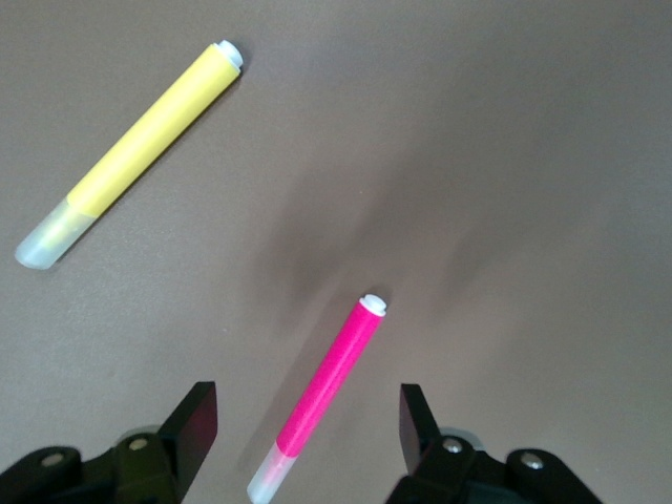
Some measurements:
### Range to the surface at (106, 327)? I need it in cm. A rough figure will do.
~20 cm

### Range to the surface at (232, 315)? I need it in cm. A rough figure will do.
~21 cm

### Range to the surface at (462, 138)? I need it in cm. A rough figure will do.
~20 cm

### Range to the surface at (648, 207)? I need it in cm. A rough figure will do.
~21 cm

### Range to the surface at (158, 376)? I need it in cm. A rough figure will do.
~21 cm

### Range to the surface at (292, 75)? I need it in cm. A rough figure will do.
~18 cm

